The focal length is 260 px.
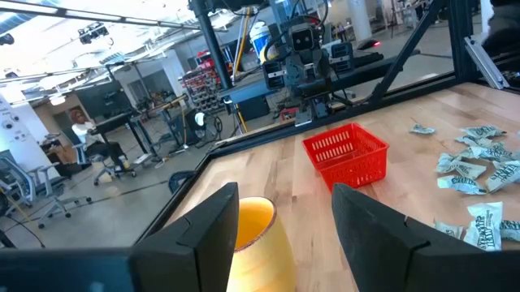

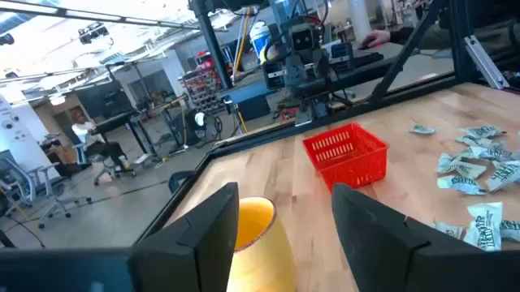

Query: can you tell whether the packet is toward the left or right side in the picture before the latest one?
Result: right
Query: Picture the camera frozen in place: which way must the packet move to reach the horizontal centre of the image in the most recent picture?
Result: left
